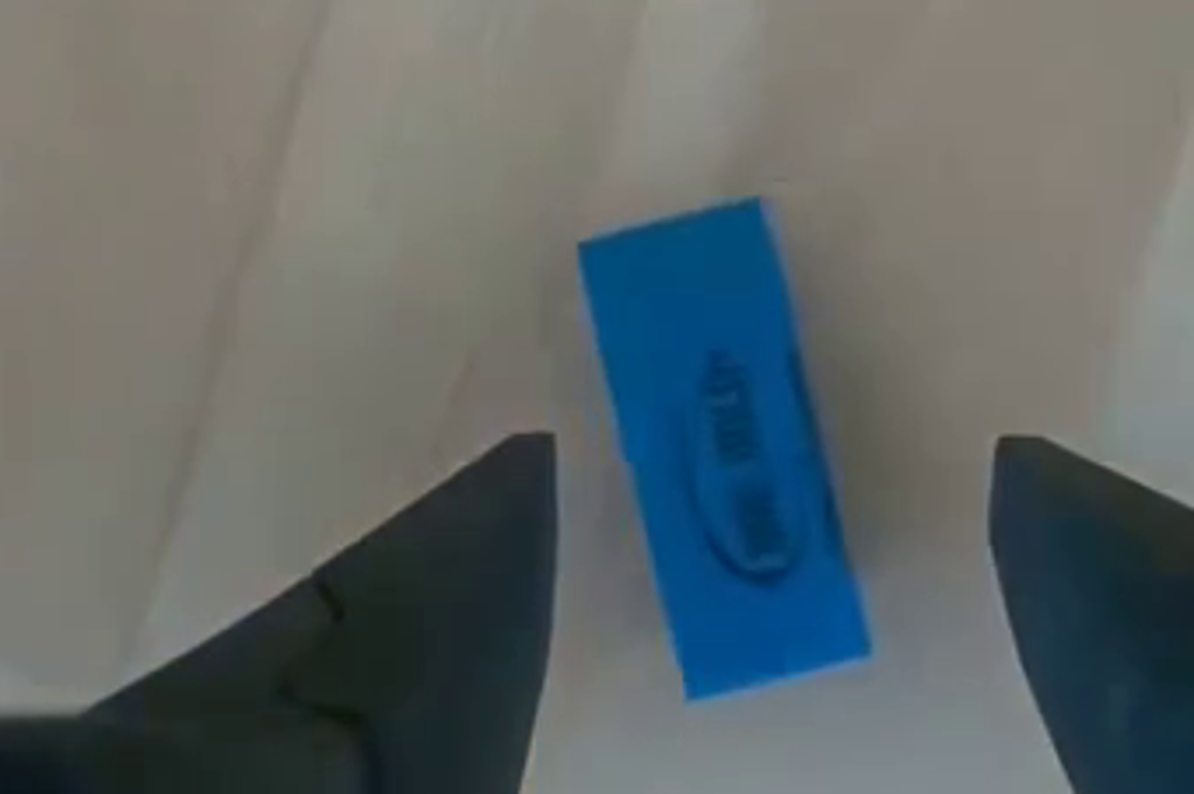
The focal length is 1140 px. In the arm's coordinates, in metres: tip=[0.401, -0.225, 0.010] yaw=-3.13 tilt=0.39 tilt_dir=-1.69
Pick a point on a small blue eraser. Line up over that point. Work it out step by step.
Small blue eraser: pixel (726, 491)
Where the gripper would land: (736, 486)
Gap right in the picture ≈ -0.001 m
Gap up in the picture ≈ 0.000 m
Picture right, in the arm's axes = (cos(yaw), sin(yaw)) = (cos(-3.13), sin(-3.13)) = (-1.000, -0.012)
Picture up, in the arm's axes = (-sin(yaw), cos(yaw)) = (0.012, -1.000)
Move = gap right × picture right + gap up × picture up = -0.001 × (-1.000, -0.012) + 0.000 × (0.012, -1.000) = (0.001, 0.000) m
New position = tip + move = (0.401, -0.225) + (0.001, 0.000) = (0.402, -0.225) m
Length of the move = √(0.001² + 0.000²) = 0.001 m
Lined up before moving (within 0.02 m)? 0.001 < 0.02, so yes
